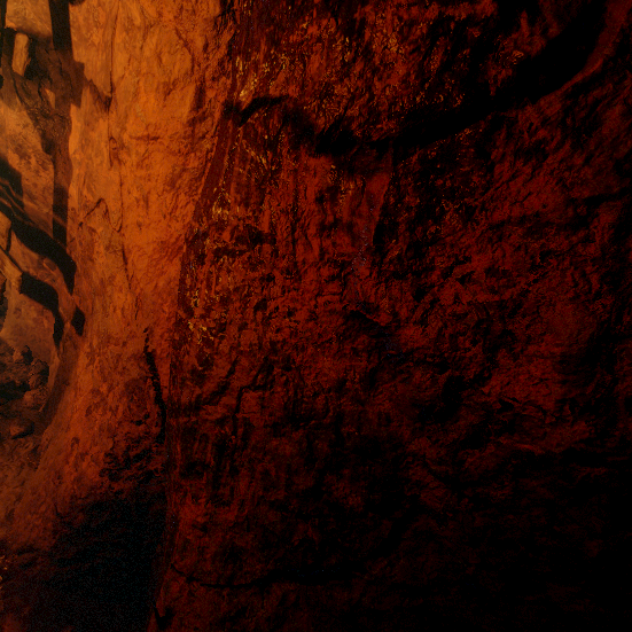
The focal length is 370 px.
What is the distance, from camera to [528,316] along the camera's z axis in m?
1.09

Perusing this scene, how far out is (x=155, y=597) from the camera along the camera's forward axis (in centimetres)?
191

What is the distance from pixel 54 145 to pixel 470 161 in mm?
3700

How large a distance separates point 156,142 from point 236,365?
1.39m

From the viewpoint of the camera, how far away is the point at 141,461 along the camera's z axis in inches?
91.2

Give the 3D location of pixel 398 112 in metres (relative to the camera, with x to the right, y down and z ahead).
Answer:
(0.26, -0.63, 1.19)

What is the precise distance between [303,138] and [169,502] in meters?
2.32

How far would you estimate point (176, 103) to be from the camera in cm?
199

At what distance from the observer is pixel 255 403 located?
66.8 inches

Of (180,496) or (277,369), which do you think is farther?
(180,496)

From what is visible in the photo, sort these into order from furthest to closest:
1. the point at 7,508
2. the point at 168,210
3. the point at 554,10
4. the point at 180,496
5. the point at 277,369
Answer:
the point at 7,508
the point at 168,210
the point at 180,496
the point at 277,369
the point at 554,10

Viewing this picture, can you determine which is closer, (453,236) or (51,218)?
(453,236)

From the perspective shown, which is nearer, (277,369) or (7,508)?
(277,369)

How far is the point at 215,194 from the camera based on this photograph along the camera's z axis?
1816mm

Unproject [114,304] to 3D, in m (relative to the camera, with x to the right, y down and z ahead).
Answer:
(-1.51, -0.08, 2.68)

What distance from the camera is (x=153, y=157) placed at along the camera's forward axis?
7.03 feet

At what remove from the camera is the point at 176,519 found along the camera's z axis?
1902 mm

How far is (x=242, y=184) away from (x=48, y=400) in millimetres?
3526

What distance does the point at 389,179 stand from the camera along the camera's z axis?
124 cm

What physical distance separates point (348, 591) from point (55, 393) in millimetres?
3428

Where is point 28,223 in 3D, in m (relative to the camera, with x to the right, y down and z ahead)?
(-3.03, -0.97, 3.79)

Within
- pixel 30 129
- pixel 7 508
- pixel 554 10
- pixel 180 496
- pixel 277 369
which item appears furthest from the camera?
pixel 30 129

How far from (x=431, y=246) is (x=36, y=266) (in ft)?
14.9
